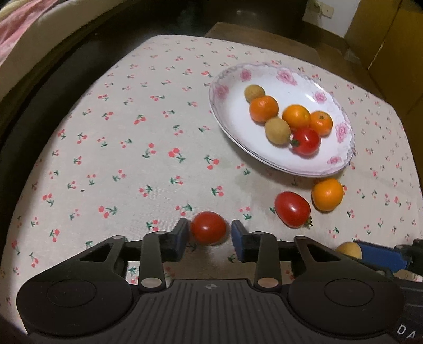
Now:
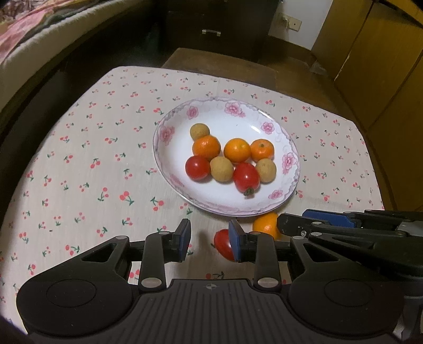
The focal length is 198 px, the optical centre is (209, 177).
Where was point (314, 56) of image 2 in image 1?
[347, 44]
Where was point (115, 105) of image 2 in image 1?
[159, 67]
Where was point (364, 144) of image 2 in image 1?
[402, 129]
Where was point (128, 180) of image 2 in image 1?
[178, 136]
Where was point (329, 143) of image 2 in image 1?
[373, 122]
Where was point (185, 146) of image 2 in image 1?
[240, 106]
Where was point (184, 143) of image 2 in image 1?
[239, 103]
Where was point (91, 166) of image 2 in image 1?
[134, 122]
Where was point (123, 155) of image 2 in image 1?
[172, 112]
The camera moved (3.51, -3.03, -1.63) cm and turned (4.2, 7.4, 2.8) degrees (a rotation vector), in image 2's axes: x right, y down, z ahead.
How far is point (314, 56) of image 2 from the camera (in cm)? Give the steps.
In image 1: (347, 44)
Lens distortion: too large to triangulate
Estimated depth ≈ 107.2 cm
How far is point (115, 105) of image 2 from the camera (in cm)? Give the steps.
In image 1: (159, 67)
Lens distortion: too large to triangulate
Estimated depth ≈ 29.0 cm
